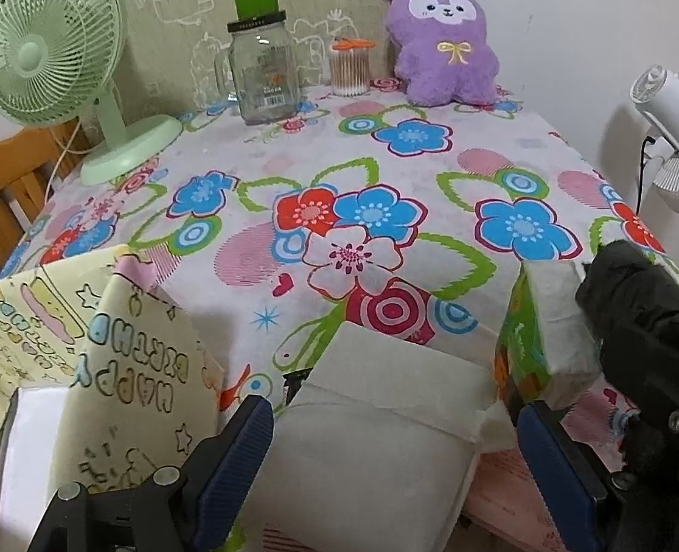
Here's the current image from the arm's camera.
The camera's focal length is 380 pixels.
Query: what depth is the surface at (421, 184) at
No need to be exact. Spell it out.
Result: Thirty centimetres.
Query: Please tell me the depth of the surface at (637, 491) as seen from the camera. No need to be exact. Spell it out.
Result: Five centimetres.
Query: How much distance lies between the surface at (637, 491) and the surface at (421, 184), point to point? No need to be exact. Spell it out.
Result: Twenty-eight centimetres.
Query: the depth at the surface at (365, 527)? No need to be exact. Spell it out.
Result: Ten centimetres.
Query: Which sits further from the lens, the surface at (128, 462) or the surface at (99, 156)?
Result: The surface at (99, 156).
